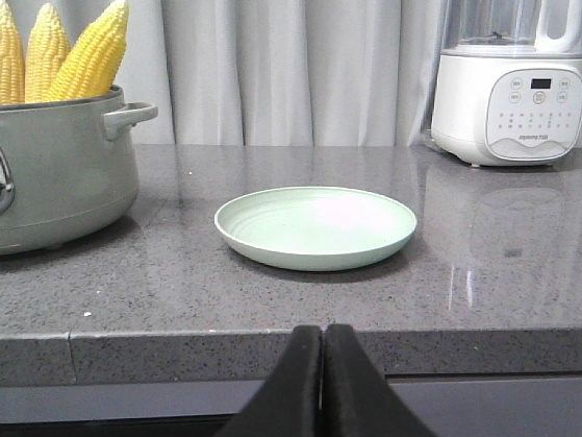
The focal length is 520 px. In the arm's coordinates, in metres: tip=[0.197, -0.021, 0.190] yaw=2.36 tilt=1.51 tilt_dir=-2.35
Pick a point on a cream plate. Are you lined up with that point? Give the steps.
Cream plate: at (305, 228)
Going straight down, the gripper lands: below the picture
Offset right in the picture ≈ -0.016 m
Offset up in the picture ≈ 0.395 m
Picture right, in the arm's axes = (cos(yaw), sin(yaw)) = (cos(2.36), sin(2.36)) = (-0.710, 0.704)
Picture up, in the arm's axes = (-sin(yaw), cos(yaw)) = (-0.704, -0.710)
Move = offset right × picture right + offset up × picture up = -0.016 × (-0.710, 0.704) + 0.395 × (-0.704, -0.710) = (-0.267, -0.292) m
New position = tip + move = (0.197, -0.021) + (-0.267, -0.292) = (-0.070, -0.313) m
Length of the move = √((-0.267)² + (-0.292)²) = 0.396 m
Lined up (within 0.02 m)? 0.396 ≥ 0.02, so no
